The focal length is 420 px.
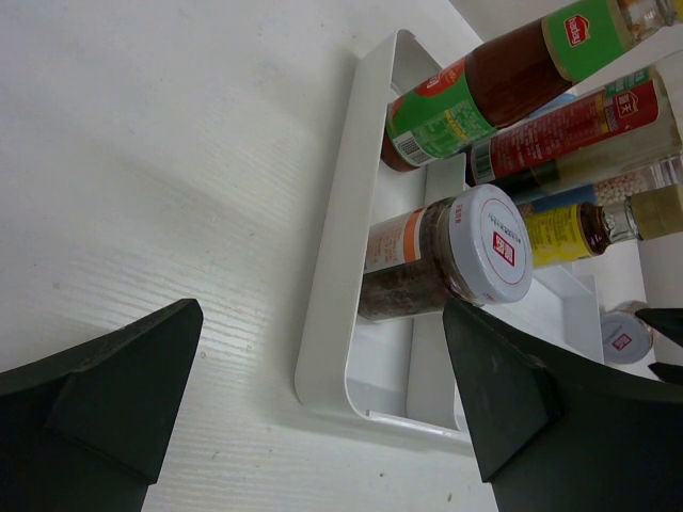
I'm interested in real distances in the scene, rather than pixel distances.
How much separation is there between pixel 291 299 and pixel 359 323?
0.052 m

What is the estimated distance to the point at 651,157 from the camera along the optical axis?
26.7 cm

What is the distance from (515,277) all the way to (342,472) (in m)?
0.142

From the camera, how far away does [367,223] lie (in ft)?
0.744

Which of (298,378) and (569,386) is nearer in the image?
(569,386)

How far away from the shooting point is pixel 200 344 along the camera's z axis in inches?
7.71

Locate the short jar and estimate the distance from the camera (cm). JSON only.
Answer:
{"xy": [448, 261], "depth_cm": 19.9}

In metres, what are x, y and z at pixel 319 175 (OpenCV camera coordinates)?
(-0.009, -0.056, 0.270)

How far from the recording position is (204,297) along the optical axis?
0.202 m

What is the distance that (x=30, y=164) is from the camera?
166mm

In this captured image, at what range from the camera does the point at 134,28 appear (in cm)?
20.8

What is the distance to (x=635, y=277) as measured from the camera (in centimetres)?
71.9

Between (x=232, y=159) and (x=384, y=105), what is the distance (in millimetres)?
103

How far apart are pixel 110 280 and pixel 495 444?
15.9 centimetres

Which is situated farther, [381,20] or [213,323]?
[381,20]

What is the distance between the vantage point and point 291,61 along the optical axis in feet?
0.907

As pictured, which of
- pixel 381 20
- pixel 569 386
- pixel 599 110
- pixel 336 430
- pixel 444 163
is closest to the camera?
pixel 569 386

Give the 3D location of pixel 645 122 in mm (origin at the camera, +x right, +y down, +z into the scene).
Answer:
(193, -87, 255)
